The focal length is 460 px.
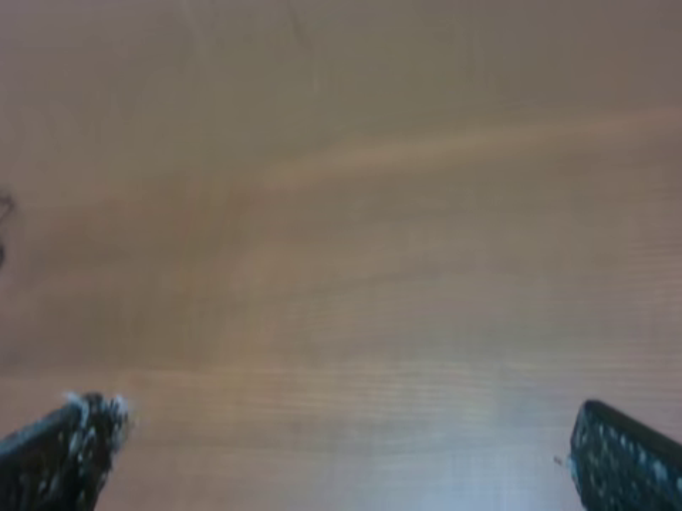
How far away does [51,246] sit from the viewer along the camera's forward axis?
0.730m

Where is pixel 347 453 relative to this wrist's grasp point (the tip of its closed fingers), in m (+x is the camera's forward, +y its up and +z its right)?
(0.307, -0.139, 0.004)

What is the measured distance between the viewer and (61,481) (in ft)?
0.256

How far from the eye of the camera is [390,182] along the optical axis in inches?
24.65

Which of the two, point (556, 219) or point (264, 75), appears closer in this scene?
point (556, 219)

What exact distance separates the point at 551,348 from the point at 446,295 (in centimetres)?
11.4

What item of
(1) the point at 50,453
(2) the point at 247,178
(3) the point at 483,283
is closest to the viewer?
(1) the point at 50,453

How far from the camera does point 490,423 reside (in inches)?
15.25

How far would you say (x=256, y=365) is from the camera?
48.5 centimetres

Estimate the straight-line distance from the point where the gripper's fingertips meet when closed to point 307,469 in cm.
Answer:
34.4

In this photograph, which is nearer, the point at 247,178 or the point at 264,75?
the point at 264,75

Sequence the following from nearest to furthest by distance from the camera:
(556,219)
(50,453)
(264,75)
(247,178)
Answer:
(50,453) → (556,219) → (264,75) → (247,178)

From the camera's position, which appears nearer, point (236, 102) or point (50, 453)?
point (50, 453)

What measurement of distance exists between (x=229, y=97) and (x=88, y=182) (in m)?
0.343

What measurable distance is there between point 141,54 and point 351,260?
0.427 m

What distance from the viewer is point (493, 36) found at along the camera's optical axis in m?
0.581

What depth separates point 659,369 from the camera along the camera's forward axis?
37.9 centimetres

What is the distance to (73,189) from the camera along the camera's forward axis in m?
0.835

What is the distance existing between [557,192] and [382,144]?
261 mm

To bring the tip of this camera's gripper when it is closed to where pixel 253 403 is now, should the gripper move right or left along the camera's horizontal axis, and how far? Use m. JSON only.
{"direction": "left", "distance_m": 0.088}

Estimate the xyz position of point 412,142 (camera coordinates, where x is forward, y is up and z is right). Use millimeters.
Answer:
(672, 165, 105)

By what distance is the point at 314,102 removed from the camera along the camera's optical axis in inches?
26.79

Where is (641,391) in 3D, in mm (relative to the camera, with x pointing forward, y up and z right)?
(372, -112, 248)

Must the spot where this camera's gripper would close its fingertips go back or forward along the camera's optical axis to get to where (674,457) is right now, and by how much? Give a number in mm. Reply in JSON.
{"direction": "back", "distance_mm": 26}

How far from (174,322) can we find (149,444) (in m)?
0.146

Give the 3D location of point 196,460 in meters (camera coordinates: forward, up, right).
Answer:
(0.433, -0.192, -0.135)

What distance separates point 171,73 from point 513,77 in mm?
484
